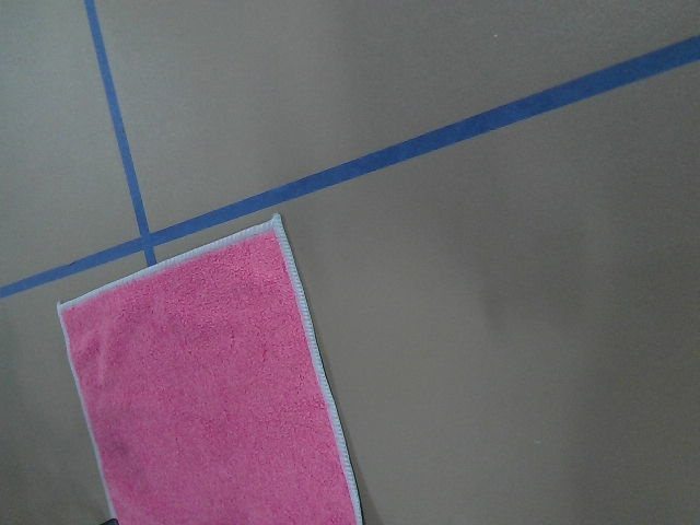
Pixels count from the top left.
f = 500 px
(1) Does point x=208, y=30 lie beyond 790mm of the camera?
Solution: no
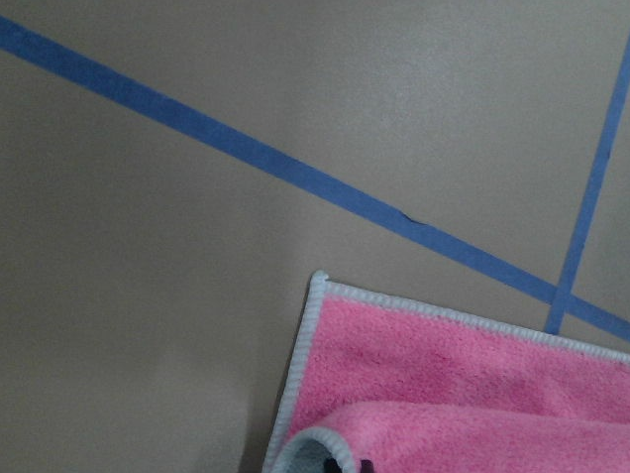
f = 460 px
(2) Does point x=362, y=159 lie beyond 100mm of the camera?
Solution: yes
